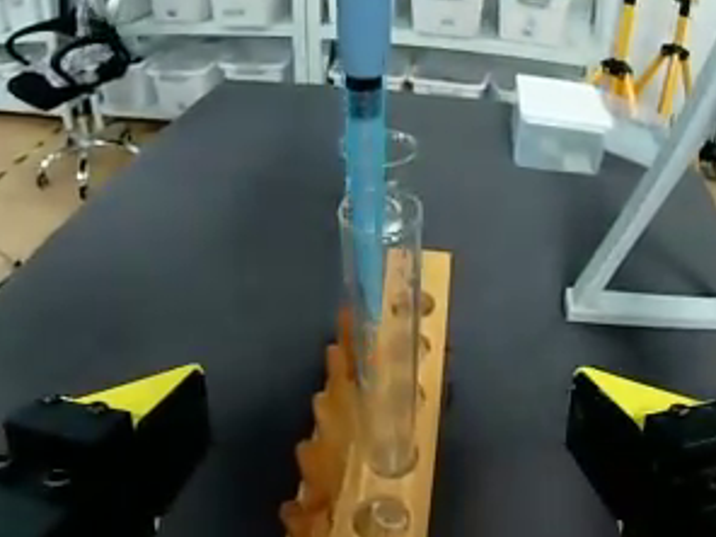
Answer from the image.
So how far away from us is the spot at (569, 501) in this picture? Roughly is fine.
The spot at (569, 501) sits 10 inches from the camera.
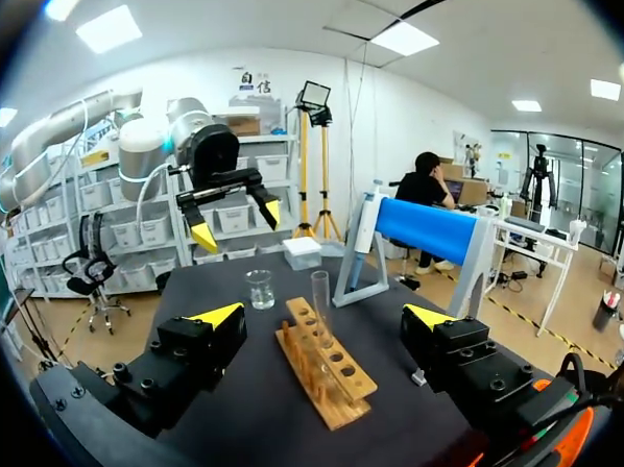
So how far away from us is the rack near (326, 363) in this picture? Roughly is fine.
The rack near (326, 363) sits 10 inches from the camera.
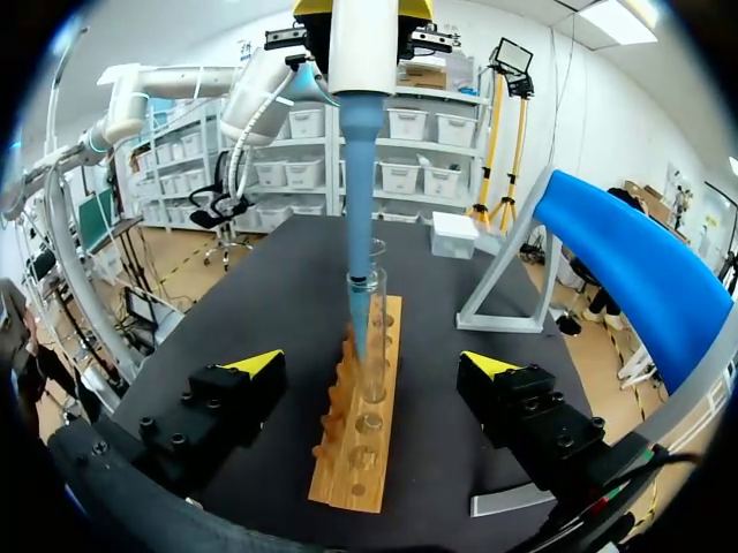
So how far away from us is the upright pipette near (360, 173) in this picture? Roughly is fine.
The upright pipette near (360, 173) sits 3 inches from the camera.
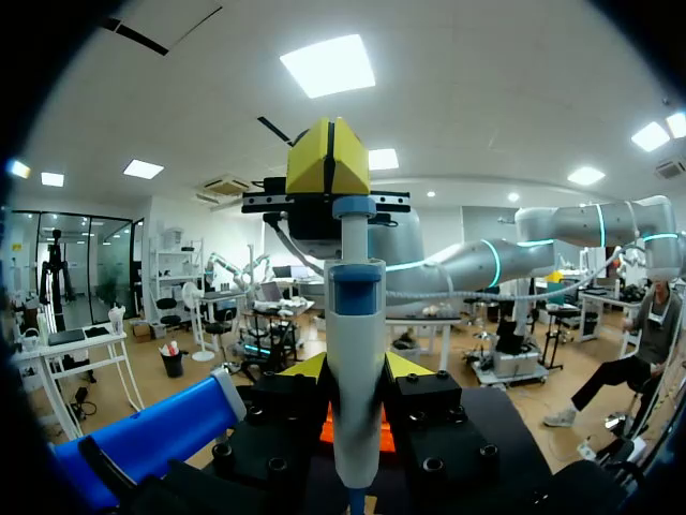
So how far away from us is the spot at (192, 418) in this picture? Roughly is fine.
The spot at (192, 418) sits 6 inches from the camera.
